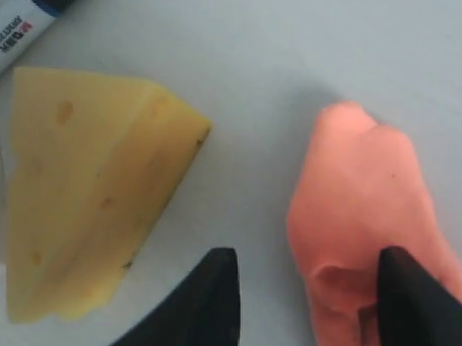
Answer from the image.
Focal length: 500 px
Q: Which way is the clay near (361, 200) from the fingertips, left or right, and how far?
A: 1.4cm to the right
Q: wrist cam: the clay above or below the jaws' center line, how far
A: 1.3cm up
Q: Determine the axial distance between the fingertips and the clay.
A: 1.8cm
